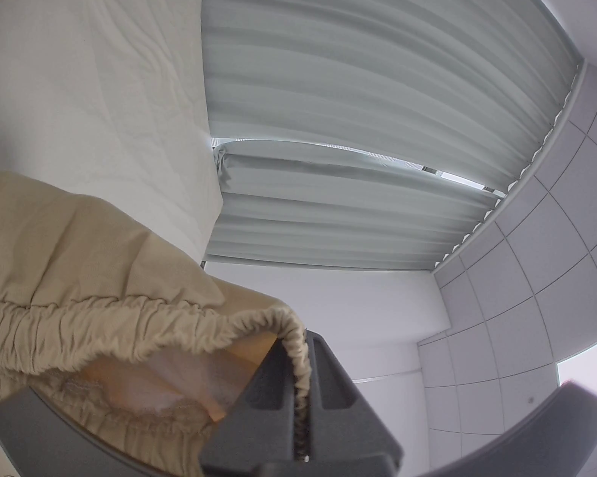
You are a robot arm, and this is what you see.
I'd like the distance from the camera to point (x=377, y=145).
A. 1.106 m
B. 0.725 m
A. 1.106 m
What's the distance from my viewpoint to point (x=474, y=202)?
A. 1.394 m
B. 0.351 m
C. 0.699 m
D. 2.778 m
A. 1.394 m
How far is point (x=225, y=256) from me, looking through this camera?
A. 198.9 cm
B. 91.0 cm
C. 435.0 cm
A. 198.9 cm
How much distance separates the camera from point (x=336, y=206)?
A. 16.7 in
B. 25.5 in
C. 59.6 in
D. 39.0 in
C. 59.6 in
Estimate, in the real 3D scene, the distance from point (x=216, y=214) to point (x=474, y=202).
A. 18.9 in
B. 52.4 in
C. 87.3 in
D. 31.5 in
C. 87.3 in
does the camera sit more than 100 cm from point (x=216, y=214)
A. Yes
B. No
A. Yes
